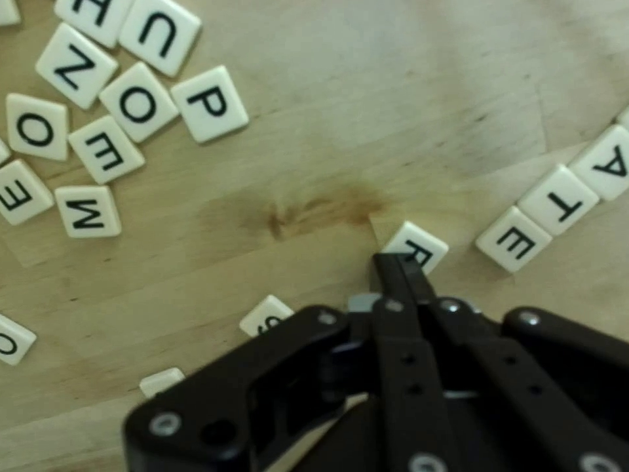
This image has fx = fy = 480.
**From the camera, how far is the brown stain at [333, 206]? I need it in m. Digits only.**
0.166

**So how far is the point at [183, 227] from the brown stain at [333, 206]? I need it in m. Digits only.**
0.054

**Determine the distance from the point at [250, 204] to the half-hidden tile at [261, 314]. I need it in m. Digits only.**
0.045

